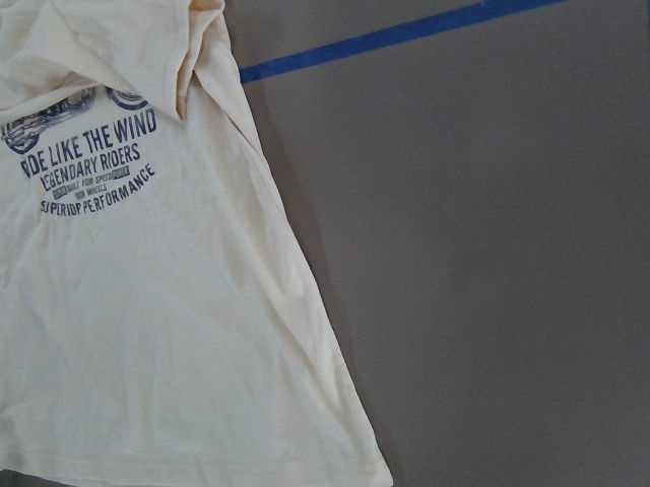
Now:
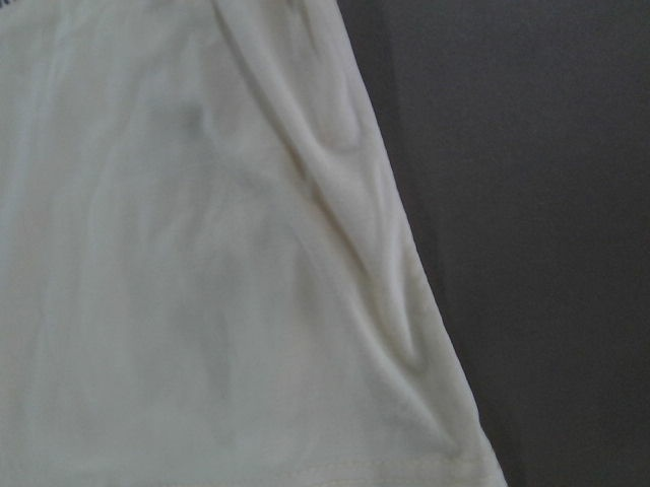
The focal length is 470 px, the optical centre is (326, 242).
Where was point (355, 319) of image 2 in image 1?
[308, 388]
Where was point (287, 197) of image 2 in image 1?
[270, 322]
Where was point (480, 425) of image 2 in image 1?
[377, 445]
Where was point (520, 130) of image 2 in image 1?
[390, 288]
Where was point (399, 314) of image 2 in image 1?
[331, 386]
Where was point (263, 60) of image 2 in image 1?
[251, 252]
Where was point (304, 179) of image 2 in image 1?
[277, 313]
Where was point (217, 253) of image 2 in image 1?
[239, 346]
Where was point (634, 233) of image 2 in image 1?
[451, 348]
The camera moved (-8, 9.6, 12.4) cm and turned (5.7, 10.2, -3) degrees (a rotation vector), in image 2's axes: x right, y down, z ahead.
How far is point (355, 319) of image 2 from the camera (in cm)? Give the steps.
In image 1: (308, 388)
Lens distortion: small
Corrected for the turn = (308, 388) rotated by (-5.7, -10.2, 3) degrees = (211, 442)
Shift in x = 211 - 355 = -144 px
Pixels from centre = 211 - 326 = -115 px
Depth = (focal length × move right - pixels from centre × move ahead) / shift = (470 × (-8) - (-115) × 12.4) / (-144) = (-3760 - (-1426)) / (-144) = -2334 / (-144) = 16.2 cm
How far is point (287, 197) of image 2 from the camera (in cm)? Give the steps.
In image 1: (270, 322)
Lens distortion: small
Corrected for the turn = (270, 322) rotated by (-5.7, -10.2, 3) degrees = (174, 370)
Shift in y = 370 - 197 = 173 px
Pixels from centre = 370 - 242 = 128 px
Depth = (focal length × move down - pixels from centre × move ahead) / shift = (470 × 9.6 - 128 × 12.4) / 173 = (4512 - 1587.2) / 173 = 2924.8 / 173 = 16.9 cm
